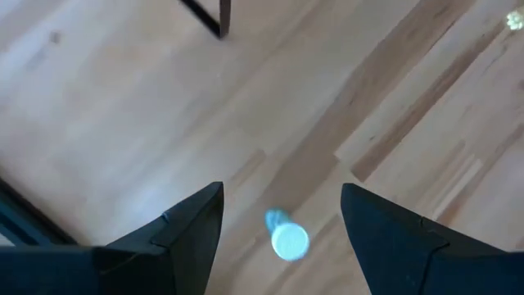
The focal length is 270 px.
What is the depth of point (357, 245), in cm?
9.4
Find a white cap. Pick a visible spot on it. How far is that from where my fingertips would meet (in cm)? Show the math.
Where the fingertips would meet: pixel (288, 196), depth ≈ 11.0 cm
White cap: pixel (290, 238), depth ≈ 19.4 cm
Forward = object depth - fingertip depth = 19.4 - 11.0 = 8.4 cm
Right of the fingertips ≈ 0.9 cm
Down from the fingertips ≈ 4.6 cm
Distance = √(forward² + right² + down²) = √(8.4² + 0.9² + 4.6²) = 9.6 cm
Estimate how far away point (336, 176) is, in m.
0.264
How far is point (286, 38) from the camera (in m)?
0.254
